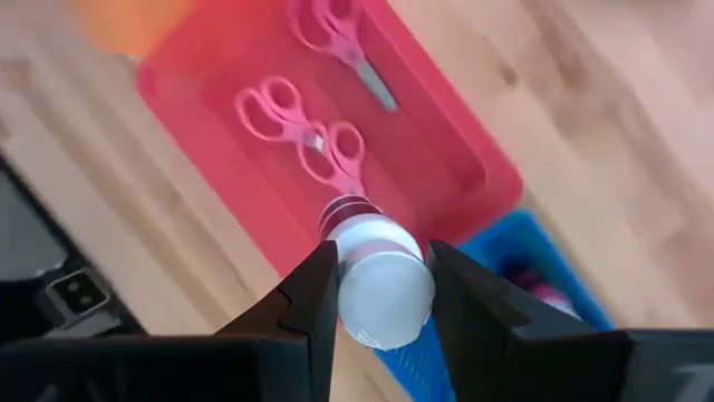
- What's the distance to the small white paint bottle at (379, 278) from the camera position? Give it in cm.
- about 9.4 cm
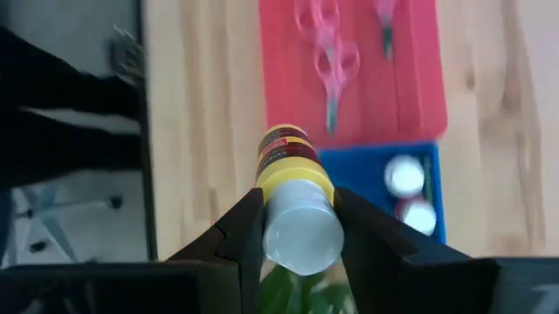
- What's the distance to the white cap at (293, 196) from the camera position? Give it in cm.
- about 9.8 cm
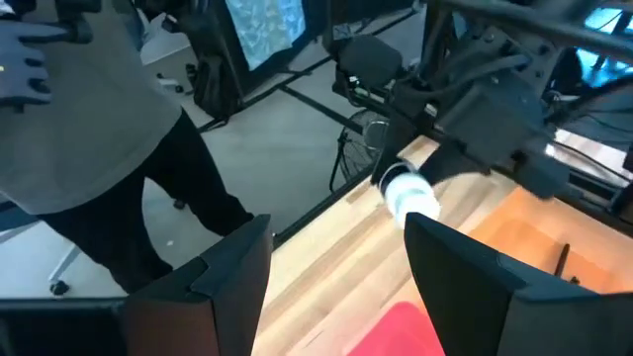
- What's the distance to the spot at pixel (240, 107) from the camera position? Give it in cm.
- about 245.4 cm
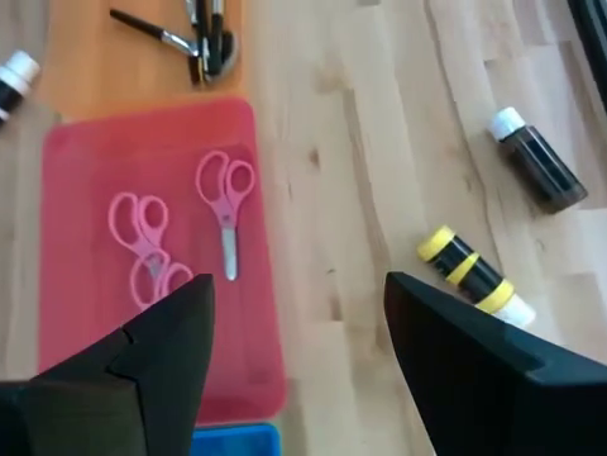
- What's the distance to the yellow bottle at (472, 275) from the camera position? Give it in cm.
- about 34.0 cm
